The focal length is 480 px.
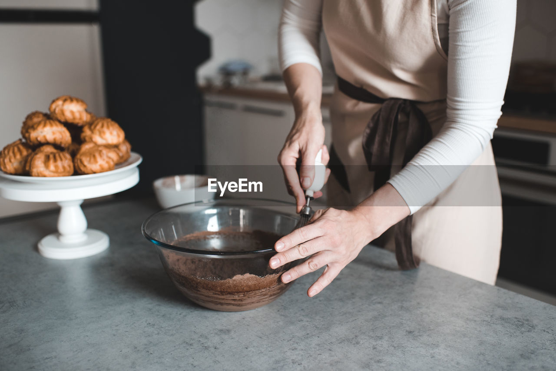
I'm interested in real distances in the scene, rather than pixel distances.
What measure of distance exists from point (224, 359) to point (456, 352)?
283 mm

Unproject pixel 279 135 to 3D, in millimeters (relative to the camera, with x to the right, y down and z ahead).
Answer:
(8, -263, 2514)

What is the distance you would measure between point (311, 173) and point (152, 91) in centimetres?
208

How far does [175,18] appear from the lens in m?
2.67

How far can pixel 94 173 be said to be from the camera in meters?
0.85

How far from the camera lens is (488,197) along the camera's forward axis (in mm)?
1003

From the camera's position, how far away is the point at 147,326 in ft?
2.10

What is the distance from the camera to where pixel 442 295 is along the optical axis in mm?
730

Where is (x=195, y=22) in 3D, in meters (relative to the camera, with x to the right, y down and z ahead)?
(-0.50, -0.98, 2.87)

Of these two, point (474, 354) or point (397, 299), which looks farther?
point (397, 299)

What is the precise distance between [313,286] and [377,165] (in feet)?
1.36

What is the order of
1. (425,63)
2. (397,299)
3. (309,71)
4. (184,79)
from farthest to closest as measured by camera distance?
(184,79)
(309,71)
(425,63)
(397,299)

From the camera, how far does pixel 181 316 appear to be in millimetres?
664

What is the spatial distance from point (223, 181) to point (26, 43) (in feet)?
5.15

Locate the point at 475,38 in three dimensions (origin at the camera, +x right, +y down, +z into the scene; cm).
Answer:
(30, -22, 72)

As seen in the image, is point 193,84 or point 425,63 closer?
point 425,63

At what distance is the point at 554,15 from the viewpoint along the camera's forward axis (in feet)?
6.83

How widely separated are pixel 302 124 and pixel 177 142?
206 centimetres

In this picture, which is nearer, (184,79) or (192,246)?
(192,246)

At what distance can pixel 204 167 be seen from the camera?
3076 mm

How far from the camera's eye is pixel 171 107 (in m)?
2.77

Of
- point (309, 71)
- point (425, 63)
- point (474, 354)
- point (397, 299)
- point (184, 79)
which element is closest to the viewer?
point (474, 354)

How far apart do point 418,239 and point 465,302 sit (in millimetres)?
287
